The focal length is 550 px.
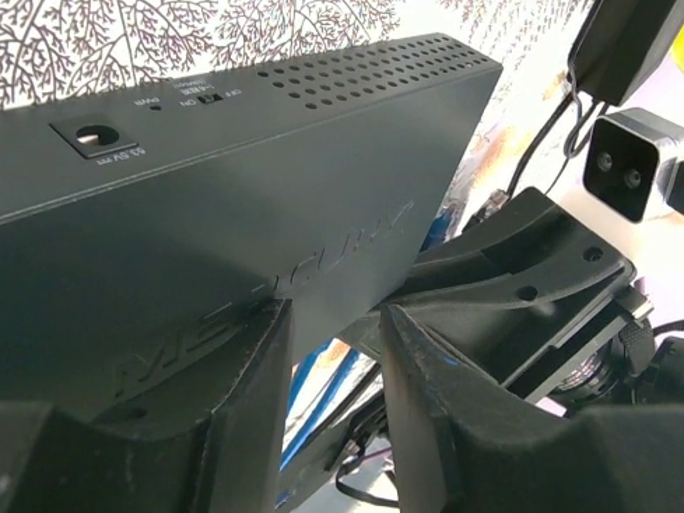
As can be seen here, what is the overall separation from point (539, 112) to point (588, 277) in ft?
0.480

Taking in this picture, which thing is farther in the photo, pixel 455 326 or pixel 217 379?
pixel 455 326

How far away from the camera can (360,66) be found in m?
0.140

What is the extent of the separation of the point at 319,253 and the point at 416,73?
55 millimetres

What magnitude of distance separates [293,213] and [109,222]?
0.048 metres

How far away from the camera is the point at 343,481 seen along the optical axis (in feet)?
1.774

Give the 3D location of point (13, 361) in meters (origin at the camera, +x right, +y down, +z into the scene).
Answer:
(-0.052, 0.016, 0.085)

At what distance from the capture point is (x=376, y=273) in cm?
19.7

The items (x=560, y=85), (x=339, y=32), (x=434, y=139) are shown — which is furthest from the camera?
(x=560, y=85)

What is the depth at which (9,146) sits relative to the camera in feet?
0.262

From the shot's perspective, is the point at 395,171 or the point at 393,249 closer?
the point at 395,171

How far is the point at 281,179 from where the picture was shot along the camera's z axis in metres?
0.114

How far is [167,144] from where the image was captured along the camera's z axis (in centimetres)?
9.1

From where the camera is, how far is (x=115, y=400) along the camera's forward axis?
4.50 inches

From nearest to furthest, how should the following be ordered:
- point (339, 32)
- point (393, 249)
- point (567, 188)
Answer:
point (339, 32) → point (393, 249) → point (567, 188)

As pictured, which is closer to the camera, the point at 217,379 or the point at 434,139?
the point at 217,379

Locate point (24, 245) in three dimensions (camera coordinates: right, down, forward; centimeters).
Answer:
(-4.4, -0.2, 7.4)

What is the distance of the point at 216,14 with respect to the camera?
10.7 cm

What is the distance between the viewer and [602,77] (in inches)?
12.30

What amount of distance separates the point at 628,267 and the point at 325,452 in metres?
0.302

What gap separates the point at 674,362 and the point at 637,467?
28.6 cm

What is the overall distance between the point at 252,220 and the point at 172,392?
4.2 centimetres

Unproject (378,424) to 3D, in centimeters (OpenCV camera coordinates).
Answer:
(3.4, 15.7, 51.5)
